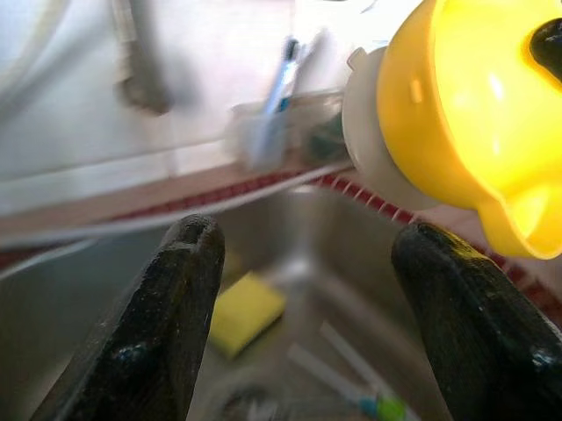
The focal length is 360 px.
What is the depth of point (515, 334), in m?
0.059
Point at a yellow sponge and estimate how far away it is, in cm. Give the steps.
Location: (250, 304)
Edge pixels: (223, 292), (259, 332)
Size in the image = √((259 - 223)² + (332 - 292)²) = 54 px
Physical size ≈ 6.8 cm
Depth = focal length × physical size / size in the image = 360 × 6.8 / 54 = 45.3 cm
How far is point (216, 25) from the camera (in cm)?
41.3
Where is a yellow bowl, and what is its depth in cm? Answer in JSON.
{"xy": [461, 47], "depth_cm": 17.8}
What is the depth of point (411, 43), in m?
0.141
